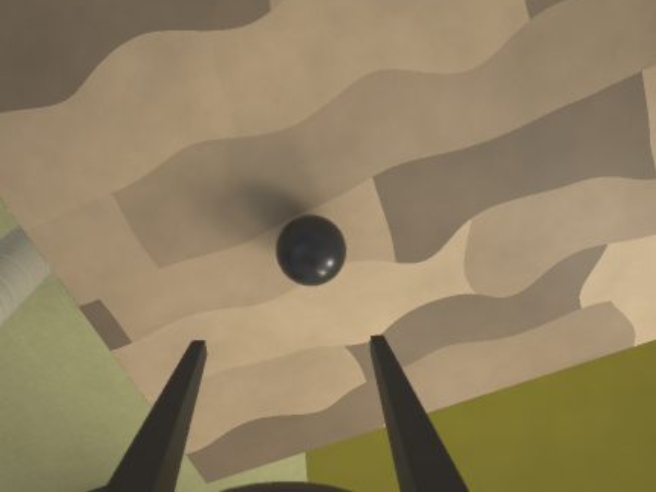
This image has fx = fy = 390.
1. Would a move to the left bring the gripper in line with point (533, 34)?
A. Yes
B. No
B
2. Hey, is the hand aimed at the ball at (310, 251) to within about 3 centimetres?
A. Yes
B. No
A
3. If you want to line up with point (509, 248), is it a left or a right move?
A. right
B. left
A
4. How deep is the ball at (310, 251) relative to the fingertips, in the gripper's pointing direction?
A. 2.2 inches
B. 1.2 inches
A
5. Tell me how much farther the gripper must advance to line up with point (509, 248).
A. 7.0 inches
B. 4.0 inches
B
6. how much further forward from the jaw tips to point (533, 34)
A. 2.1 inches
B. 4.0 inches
B
